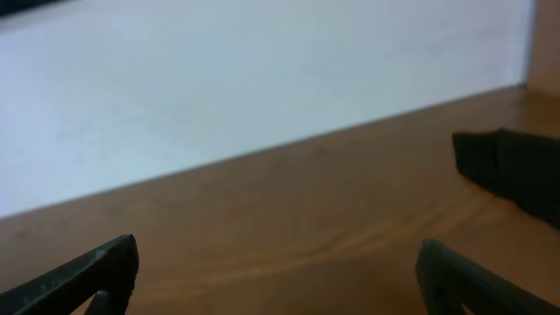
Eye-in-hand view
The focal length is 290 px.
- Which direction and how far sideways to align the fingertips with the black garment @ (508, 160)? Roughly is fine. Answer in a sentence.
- Centering the tool tip on the black garment calls for a sideways translation of 31 cm right.
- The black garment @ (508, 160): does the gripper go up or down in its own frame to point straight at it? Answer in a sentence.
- In the gripper's own frame, pointing straight at the black garment @ (508, 160) requires the gripper to move down.
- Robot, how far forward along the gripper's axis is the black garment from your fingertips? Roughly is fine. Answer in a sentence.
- The forward offset of the black garment from the gripper's fingertips along the gripper's pointing direction is 27 cm.
